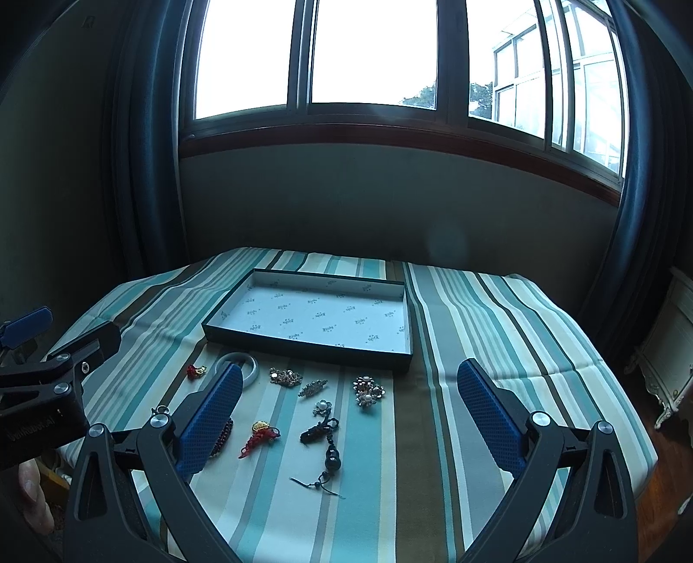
**Question:** How far off is the black pendant at (322, 426) from whoever took this picture? Give it in m.
**Answer:** 0.278 m.

**Question:** Assess if the spot at (317, 226) is at a larger distance from the camera than the spot at (421, 354). Yes or no?
**Answer:** Yes.

**Question:** Which is the more distant of the striped teal cloth at (497, 329) and the spot at (553, 228)?
**Answer:** The spot at (553, 228).

